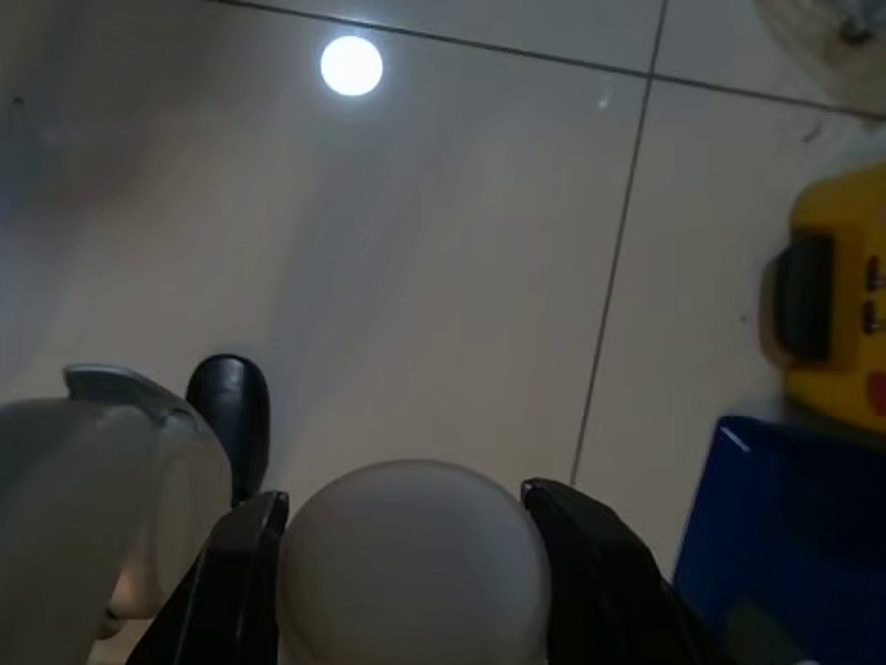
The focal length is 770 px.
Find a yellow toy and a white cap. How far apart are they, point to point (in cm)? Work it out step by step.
Yellow toy: pixel (875, 291), depth ~ 51.9 cm
White cap: pixel (411, 578), depth ~ 8.9 cm
Difference in the image plane ~ 35.8 cm
Depth difference = 51.9 - 8.9 = 43.0 cm
Distance = sqrt(difference in the image plane**2 + depth difference**2) = sqrt(35.8**2 + 43.0**2) = 56.0 cm
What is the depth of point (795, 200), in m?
0.605
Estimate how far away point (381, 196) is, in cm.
58.9
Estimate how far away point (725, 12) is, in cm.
58.0
